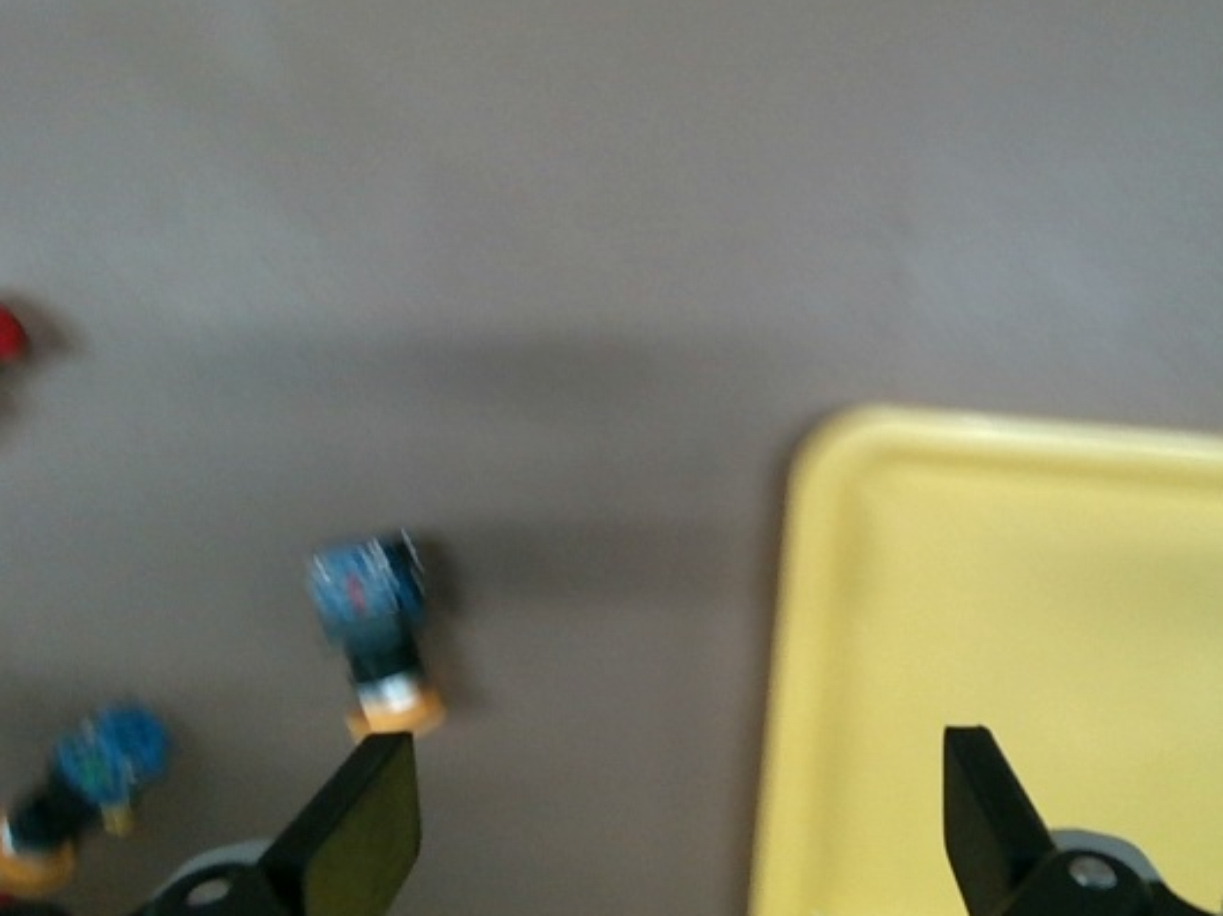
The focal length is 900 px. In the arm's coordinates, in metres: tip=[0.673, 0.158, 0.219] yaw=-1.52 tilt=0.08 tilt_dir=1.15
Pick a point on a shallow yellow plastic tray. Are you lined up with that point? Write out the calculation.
Shallow yellow plastic tray: at (1208, 635)
Where the gripper would land: (744, 515)
Error right in the image ≈ 0.199 m
Error up in the image ≈ -0.052 m
Image right, in the arm's axes = (cos(yaw), sin(yaw)) = (cos(-1.52), sin(-1.52)) = (0.051, -0.999)
Image up, in the arm's axes = (-sin(yaw), cos(yaw)) = (0.999, 0.051)
Move = error right · image right + error up · image up = 0.199 · (0.051, -0.999) + (-0.052) · (0.999, 0.051) = (-0.042, -0.201) m
Target = tip + move = (0.673, 0.158) + (-0.042, -0.201) = (0.631, -0.043) m
Length of the move = √((-0.042)² + (-0.201)²) = 0.205 m
Lined up (within 0.02 m)? 0.205 ≥ 0.02, so no
